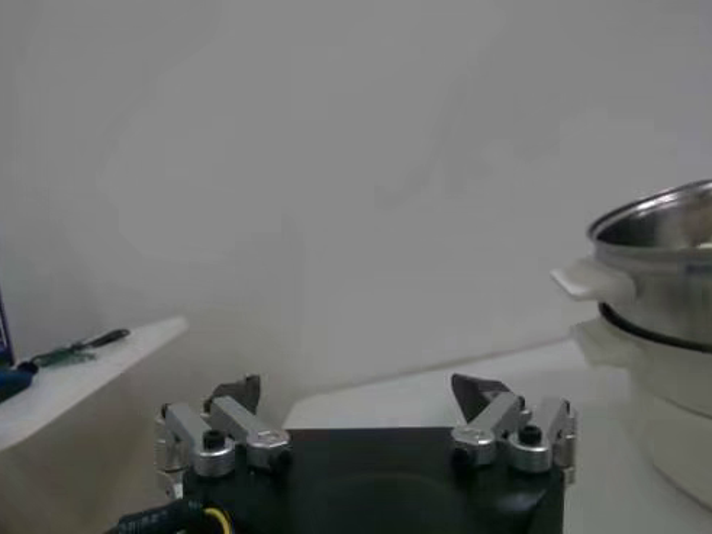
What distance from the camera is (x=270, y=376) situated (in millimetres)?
848

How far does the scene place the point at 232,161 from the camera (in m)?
0.781

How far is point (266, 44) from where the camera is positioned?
737mm

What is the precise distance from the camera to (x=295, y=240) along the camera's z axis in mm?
792

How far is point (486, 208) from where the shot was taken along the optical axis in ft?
2.434

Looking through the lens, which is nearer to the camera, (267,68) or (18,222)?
(267,68)

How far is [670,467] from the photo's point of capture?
39.1cm

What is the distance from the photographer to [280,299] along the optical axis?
81.6 cm

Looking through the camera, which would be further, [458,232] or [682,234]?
[458,232]

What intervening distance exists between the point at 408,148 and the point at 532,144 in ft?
0.591

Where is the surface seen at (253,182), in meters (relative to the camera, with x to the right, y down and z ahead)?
(-0.170, -0.139, 0.782)

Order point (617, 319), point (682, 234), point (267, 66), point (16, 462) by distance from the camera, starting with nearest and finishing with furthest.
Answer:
point (617, 319) → point (682, 234) → point (267, 66) → point (16, 462)

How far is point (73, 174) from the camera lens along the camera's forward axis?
0.822 metres

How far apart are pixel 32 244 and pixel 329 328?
58.2 cm

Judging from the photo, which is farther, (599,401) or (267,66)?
(267,66)

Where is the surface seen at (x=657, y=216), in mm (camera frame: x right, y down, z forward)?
(301, -50, 494)

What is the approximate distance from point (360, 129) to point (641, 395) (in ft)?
1.698

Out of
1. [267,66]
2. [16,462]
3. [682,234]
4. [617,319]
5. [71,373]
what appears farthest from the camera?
[16,462]

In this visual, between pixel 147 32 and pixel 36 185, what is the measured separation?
342 millimetres

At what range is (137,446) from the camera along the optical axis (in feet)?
3.011

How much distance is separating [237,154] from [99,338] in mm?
353

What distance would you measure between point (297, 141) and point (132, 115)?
0.291 m

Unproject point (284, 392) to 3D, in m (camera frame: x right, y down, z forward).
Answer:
(-0.128, 0.225, 0.850)
